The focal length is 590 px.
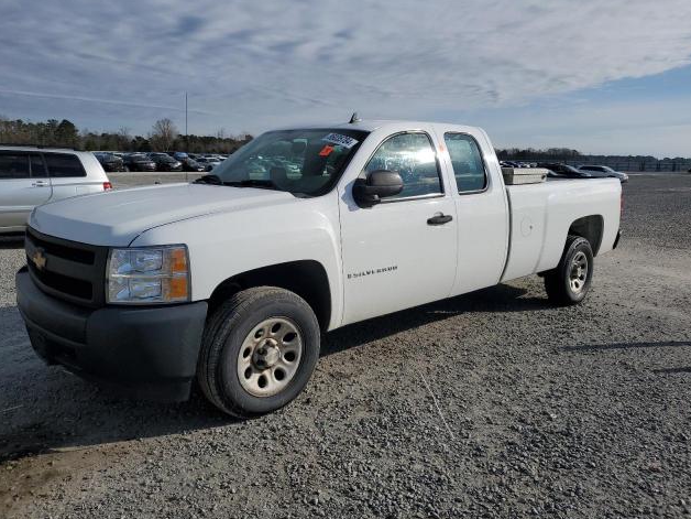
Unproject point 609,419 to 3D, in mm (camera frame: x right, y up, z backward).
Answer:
(1681, -1018, -3771)

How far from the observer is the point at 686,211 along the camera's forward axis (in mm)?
19850

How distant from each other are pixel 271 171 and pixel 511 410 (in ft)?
7.94

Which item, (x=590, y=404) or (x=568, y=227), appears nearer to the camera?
(x=590, y=404)

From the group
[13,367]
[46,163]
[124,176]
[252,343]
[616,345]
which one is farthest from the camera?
[124,176]

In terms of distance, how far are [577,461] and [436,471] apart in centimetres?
80

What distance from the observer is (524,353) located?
4.99m

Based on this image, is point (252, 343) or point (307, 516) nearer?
point (307, 516)

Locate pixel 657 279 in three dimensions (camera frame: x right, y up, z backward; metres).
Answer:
(4.25, -0.27, -8.06)

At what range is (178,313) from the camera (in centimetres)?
320

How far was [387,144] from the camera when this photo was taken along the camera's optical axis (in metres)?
4.46

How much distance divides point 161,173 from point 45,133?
37346mm

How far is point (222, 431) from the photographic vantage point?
3.56m

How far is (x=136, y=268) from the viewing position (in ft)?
10.3

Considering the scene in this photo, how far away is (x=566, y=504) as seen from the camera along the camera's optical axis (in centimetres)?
287

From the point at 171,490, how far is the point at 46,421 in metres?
1.19

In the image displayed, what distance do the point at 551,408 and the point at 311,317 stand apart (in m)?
1.71

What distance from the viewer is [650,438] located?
3.54 metres

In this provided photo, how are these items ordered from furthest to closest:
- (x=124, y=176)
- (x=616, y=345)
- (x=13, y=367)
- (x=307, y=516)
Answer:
(x=124, y=176)
(x=616, y=345)
(x=13, y=367)
(x=307, y=516)

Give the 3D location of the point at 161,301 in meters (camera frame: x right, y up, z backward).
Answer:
(-1.00, -0.23, -3.20)

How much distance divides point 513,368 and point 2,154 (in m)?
8.83

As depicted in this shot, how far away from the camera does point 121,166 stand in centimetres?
4573

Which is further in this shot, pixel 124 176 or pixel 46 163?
pixel 124 176
